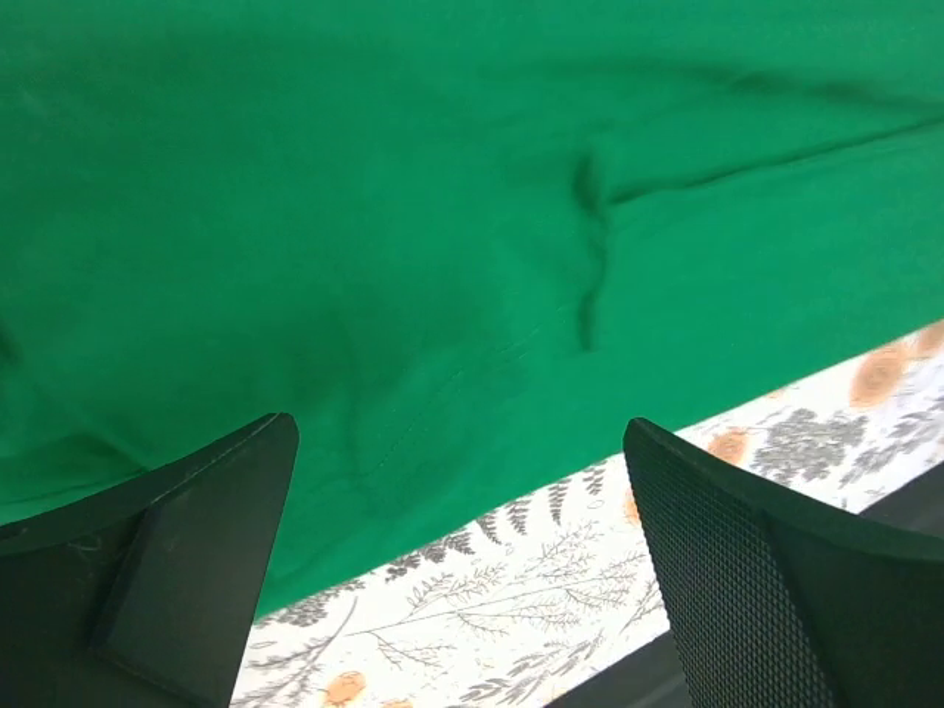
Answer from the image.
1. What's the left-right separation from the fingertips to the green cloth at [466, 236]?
right: 3 mm
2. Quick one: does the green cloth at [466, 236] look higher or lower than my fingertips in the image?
higher
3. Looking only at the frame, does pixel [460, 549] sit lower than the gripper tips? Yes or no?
yes
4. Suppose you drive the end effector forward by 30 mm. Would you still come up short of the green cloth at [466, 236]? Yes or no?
yes
